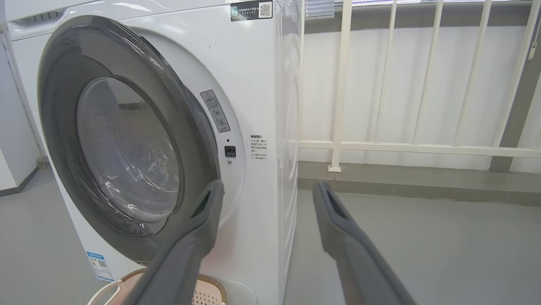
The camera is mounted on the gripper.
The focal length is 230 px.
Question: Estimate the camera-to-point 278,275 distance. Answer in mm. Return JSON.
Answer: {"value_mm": 509}

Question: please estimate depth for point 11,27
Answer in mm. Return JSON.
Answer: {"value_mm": 465}

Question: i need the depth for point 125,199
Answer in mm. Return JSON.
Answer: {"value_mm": 544}

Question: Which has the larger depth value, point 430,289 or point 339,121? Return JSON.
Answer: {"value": "point 339,121"}

